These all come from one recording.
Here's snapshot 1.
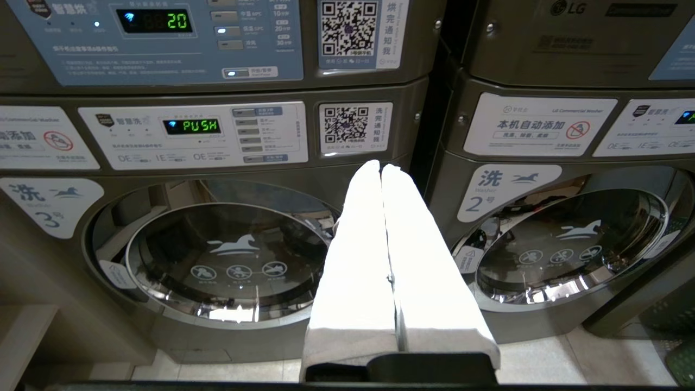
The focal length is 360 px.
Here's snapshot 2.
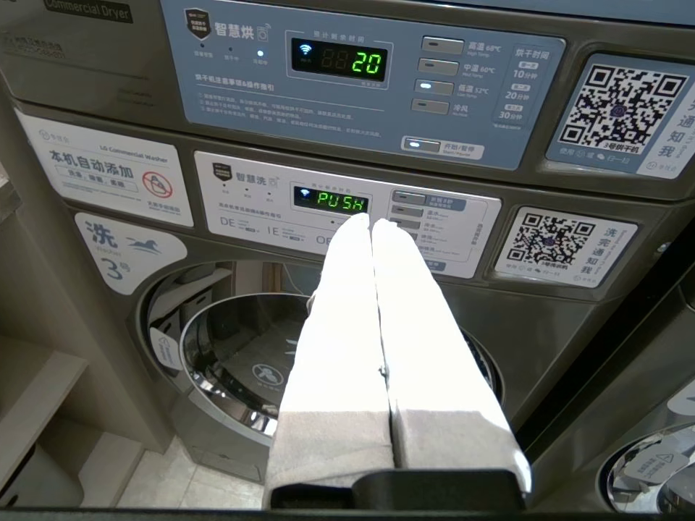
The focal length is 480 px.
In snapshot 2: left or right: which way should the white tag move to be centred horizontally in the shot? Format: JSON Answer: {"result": "left"}
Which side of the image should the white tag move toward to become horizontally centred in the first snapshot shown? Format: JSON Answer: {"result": "left"}
